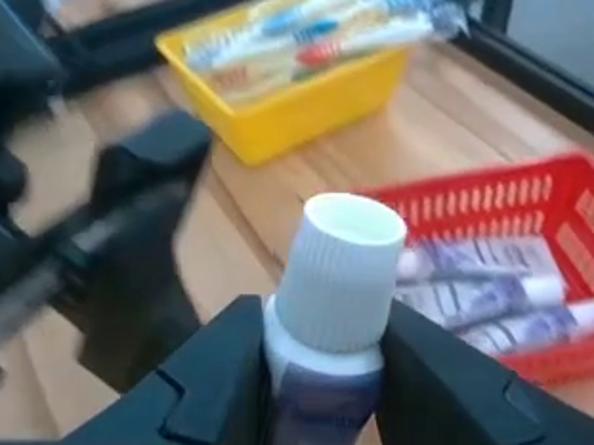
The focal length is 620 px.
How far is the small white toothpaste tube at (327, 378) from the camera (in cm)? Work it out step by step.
Actual span ≈ 1.6 cm
Edge pixels: (271, 369), (378, 387)
Span in pixels = √((378 − 271)² + (387 − 369)²) = 109 px
Distance = focal length × actual span / span in pixels = 620 × 1.6 / 109 = 9.1 cm
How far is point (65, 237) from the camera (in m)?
0.163
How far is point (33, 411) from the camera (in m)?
0.307
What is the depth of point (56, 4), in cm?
58.0
